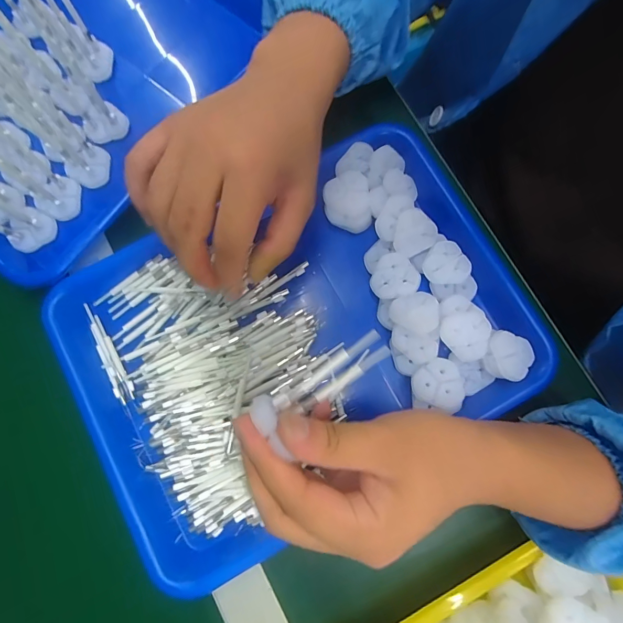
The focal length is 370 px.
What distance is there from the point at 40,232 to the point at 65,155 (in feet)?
0.221

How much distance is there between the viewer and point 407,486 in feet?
0.591

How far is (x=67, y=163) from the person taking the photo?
1.021 ft

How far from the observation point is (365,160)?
31.0 cm

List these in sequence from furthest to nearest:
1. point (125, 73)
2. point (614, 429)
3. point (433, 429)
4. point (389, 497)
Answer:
point (125, 73), point (614, 429), point (433, 429), point (389, 497)

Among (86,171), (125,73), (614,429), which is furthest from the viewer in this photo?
(125,73)

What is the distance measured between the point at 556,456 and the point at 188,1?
51.6 centimetres

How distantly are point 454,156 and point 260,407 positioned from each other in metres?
0.328

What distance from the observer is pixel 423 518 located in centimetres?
18.0

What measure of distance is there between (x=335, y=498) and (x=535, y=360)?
199 millimetres

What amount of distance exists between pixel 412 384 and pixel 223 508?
6.59 inches

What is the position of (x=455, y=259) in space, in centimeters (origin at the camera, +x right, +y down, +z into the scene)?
(11.6, -4.2, 29.8)

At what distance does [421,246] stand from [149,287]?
0.738 feet

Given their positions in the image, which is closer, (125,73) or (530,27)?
(530,27)

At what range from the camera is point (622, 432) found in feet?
0.718

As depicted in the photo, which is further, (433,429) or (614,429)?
(614,429)

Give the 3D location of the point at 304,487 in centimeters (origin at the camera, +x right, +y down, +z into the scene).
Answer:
(-0.3, 8.4, 17.5)

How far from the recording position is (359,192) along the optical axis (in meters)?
0.298

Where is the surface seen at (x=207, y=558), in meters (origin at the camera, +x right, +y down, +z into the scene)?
(-0.074, 0.176, 0.262)

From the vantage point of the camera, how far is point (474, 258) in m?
0.325

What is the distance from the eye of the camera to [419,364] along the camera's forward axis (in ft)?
0.938

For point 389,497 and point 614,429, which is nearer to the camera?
point 389,497

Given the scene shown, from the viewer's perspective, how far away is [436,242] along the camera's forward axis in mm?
300
